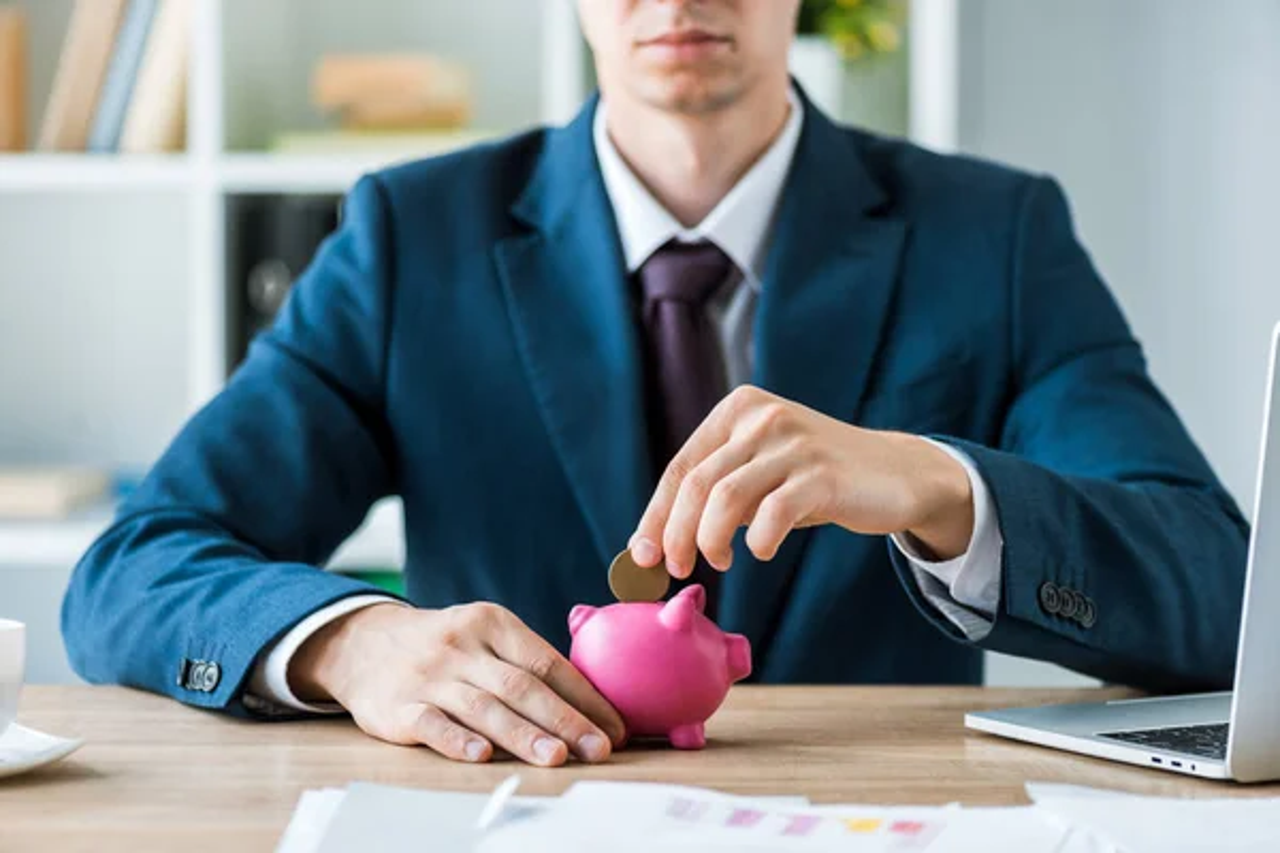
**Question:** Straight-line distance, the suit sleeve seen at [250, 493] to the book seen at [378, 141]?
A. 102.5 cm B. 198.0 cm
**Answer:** A.

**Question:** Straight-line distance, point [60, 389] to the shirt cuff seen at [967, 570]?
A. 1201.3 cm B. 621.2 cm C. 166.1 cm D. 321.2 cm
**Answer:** C.

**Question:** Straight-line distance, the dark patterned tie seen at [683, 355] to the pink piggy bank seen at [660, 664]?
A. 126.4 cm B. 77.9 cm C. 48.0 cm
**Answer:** C.

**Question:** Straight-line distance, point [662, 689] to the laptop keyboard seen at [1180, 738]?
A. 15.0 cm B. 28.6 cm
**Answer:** B.

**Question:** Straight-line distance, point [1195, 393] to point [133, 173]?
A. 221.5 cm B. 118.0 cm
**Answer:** B.

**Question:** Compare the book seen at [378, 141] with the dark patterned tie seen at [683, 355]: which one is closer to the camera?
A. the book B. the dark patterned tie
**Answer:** B.

